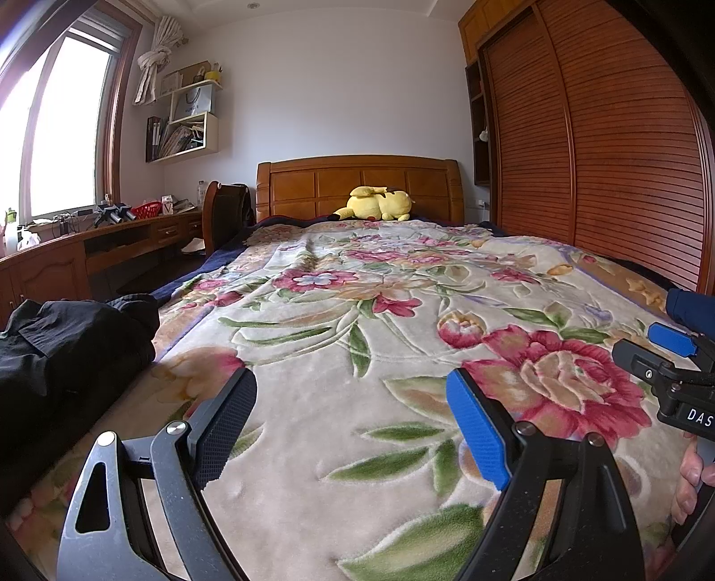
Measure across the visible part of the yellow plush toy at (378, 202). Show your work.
Physical span ≈ 37.9 cm
Edge pixels: (347, 202), (411, 204)
Apparent span = √((411 − 347)² + (204 − 202)²) = 64 px
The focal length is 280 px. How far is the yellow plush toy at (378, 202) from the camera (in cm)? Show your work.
Distance = focal length × physical span / apparent span = 280 × 37.9 / 64 = 165.8 cm
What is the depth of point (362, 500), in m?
0.159
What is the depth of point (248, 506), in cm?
14.8
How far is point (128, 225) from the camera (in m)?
0.969
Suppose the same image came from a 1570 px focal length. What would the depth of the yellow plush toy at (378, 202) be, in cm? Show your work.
Distance = focal length × physical span / apparent span = 1570 × 37.9 / 64 = 929.7 cm
